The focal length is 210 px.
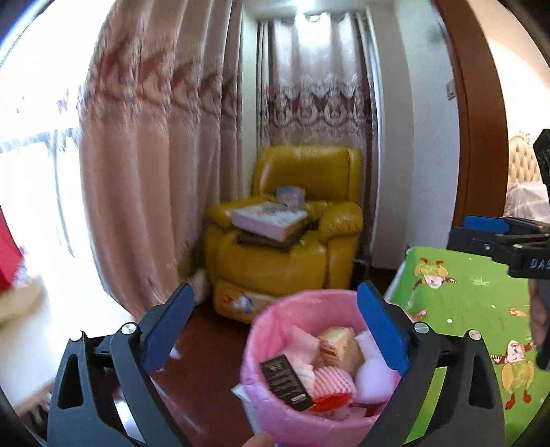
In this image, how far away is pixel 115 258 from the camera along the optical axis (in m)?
0.68

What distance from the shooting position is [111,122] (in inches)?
22.29

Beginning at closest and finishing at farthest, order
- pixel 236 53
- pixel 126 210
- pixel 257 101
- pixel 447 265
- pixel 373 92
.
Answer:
pixel 447 265
pixel 126 210
pixel 236 53
pixel 373 92
pixel 257 101

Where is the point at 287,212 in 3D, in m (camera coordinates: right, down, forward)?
(0.060, -0.082, 1.241)

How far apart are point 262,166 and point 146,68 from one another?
117.0 centimetres

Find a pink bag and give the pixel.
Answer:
(275,409)

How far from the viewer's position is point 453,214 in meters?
0.66

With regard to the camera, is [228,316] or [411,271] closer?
[411,271]

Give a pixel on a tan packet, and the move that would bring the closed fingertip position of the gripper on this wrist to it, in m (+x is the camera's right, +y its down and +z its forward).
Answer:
[340, 346], offset (0.102, 0.156, 0.159)

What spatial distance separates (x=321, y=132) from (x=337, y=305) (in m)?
1.68

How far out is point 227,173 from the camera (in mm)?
1466

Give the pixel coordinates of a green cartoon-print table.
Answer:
(481, 309)

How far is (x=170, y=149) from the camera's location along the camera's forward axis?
37.98 inches

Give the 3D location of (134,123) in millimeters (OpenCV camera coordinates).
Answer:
(-607, -437, 670)

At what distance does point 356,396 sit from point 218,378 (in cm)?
82.0

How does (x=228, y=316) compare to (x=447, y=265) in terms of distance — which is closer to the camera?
(x=447, y=265)

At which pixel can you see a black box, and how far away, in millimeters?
[287,383], 200 millimeters

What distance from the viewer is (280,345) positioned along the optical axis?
0.32 metres

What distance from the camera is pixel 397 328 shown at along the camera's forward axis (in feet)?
0.23

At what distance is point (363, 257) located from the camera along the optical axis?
72.36 inches

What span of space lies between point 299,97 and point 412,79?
1000 millimetres
